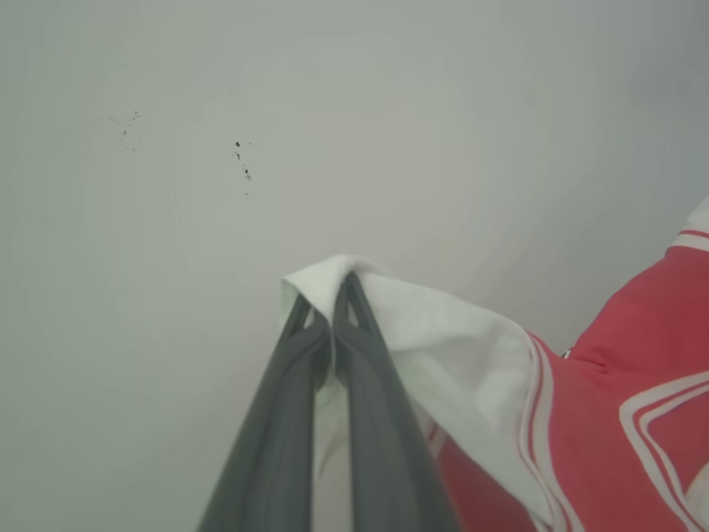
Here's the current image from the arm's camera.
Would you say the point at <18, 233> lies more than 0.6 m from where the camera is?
nope
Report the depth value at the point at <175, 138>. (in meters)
0.355 m
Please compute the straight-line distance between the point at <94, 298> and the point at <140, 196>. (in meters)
0.105 m
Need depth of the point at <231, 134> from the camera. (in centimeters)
37.5 cm
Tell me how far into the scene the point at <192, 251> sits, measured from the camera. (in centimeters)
37.1 cm
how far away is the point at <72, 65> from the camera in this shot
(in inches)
12.3 in
